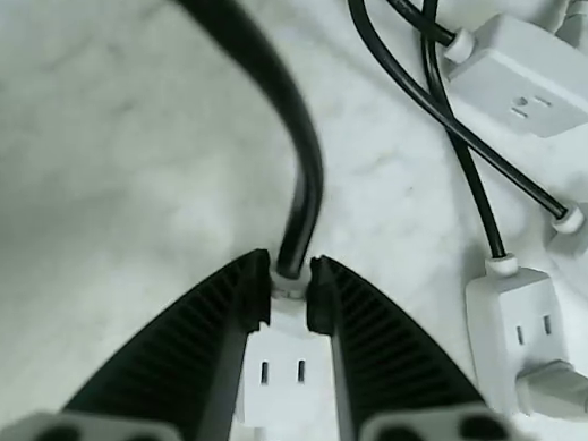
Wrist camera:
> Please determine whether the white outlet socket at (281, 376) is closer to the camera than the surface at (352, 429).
no
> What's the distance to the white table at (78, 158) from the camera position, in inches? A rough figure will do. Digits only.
6
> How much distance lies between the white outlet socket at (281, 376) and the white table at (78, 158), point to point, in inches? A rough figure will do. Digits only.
4
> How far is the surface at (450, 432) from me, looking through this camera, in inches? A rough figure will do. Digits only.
3
